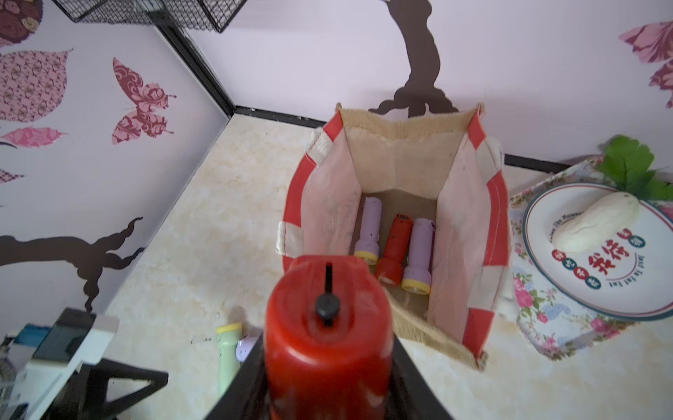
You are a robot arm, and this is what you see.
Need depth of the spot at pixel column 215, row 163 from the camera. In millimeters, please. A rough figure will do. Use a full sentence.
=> In camera coordinates, the spot at pixel column 215, row 163 has a depth of 669mm.
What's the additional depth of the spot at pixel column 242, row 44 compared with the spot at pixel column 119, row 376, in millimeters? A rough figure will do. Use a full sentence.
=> How much farther the spot at pixel column 242, row 44 is than the spot at pixel column 119, row 376 from the camera: 281mm.
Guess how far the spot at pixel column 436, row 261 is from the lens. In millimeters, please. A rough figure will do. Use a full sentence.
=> The spot at pixel column 436, row 261 sits 395mm from the camera.
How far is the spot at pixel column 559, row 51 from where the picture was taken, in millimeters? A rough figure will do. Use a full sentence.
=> In camera coordinates, the spot at pixel column 559, row 51 has a depth of 347mm.
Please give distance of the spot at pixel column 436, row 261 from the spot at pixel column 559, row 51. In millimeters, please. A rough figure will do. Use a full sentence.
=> From the spot at pixel column 436, row 261 to the spot at pixel column 559, row 51 it is 344mm.
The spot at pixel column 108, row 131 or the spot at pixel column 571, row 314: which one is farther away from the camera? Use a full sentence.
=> Of the spot at pixel column 108, row 131 and the spot at pixel column 571, row 314, the one with the larger depth is the spot at pixel column 108, row 131.
